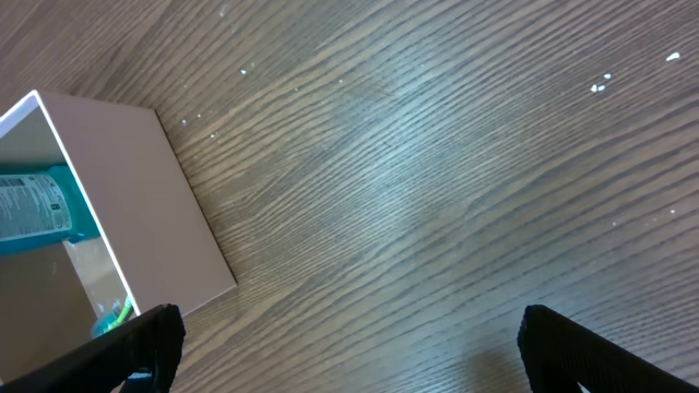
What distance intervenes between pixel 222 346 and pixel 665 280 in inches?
14.09

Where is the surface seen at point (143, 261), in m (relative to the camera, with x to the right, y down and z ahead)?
(-0.144, 0.047, 0.249)

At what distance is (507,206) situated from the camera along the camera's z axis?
0.255 metres

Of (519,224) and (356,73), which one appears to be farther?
(356,73)

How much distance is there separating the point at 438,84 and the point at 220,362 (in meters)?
0.320

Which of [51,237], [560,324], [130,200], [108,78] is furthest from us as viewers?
[108,78]

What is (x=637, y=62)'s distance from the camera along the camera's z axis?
0.738ft

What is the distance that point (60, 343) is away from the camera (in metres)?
0.345

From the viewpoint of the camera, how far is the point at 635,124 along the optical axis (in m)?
0.228

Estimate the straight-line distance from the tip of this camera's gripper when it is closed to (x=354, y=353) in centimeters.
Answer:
22.8

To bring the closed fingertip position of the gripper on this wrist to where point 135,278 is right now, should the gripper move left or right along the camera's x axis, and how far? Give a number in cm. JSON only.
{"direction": "left", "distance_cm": 14.2}

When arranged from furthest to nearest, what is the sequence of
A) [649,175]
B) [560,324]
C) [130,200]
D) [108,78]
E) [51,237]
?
1. [108,78]
2. [51,237]
3. [130,200]
4. [649,175]
5. [560,324]

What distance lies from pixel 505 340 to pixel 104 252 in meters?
0.390

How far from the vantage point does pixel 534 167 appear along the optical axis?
24.8cm

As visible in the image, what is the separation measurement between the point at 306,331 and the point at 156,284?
13.0 cm

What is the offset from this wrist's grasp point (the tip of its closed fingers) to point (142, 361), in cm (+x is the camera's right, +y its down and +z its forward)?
(-4.6, 0.3, -1.6)

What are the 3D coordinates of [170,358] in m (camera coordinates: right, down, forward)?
(-0.045, 0.042, 0.091)

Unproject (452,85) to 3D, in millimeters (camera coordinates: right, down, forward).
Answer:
(78, -80, 258)

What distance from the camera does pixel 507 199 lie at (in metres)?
0.255

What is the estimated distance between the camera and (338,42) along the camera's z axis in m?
0.279

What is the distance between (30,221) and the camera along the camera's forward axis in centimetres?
29.2

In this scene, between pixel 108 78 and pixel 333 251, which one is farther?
pixel 108 78

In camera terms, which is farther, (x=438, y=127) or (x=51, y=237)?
(x=51, y=237)

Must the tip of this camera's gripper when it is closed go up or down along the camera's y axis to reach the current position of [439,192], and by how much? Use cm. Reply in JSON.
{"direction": "up", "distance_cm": 3.7}

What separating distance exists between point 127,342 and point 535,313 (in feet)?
0.307

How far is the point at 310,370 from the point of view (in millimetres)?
314

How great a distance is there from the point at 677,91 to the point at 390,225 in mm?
204
